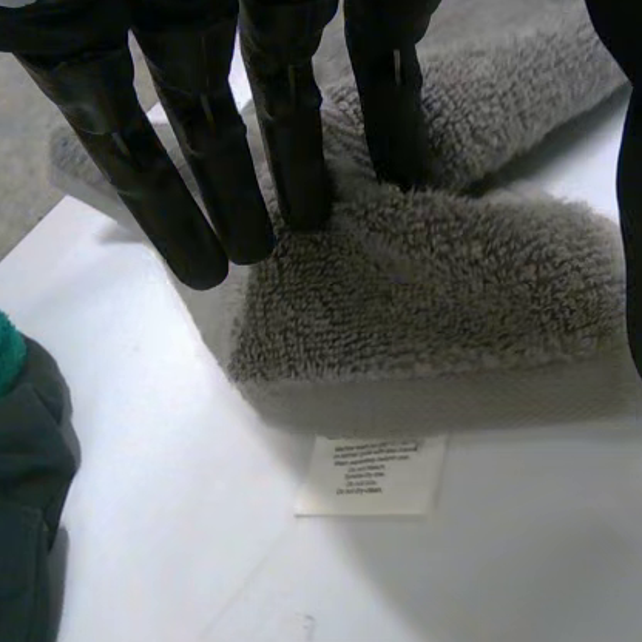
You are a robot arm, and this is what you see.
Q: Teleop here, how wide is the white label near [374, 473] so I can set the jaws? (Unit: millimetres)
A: 23
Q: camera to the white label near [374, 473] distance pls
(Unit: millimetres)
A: 172
